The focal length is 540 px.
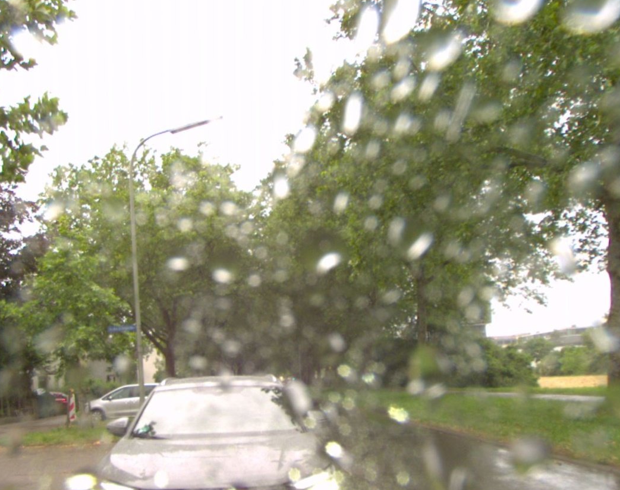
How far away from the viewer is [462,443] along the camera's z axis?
13.4m

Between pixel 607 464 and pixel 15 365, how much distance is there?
77.5 feet

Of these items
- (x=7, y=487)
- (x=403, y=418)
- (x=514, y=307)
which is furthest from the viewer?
(x=514, y=307)

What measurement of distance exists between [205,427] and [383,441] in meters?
8.32

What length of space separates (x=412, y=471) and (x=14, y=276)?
58.7ft

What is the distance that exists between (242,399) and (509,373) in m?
52.1

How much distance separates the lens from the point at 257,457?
3.57 metres

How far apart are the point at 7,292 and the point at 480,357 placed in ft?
141

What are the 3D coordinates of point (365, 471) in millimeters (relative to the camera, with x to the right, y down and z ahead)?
(967, 3950, 9112)

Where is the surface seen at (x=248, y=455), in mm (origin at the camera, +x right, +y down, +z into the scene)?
(-442, 1448, 3546)

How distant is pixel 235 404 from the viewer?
4.73m

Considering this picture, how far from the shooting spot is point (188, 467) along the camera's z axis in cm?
363

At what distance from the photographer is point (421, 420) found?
17165 millimetres

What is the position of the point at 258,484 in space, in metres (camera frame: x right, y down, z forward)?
(-0.35, 1.58, 3.36)

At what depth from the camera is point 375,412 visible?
73.3 ft

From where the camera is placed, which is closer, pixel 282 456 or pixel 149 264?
pixel 282 456

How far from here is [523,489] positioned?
7316 millimetres

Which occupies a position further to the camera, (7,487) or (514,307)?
(514,307)

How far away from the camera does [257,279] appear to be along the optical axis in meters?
34.1

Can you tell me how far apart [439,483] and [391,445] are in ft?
15.7

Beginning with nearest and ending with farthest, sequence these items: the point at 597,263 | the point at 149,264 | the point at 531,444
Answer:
1. the point at 531,444
2. the point at 597,263
3. the point at 149,264

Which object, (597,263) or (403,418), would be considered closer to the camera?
(403,418)

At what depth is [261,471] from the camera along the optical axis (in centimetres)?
360
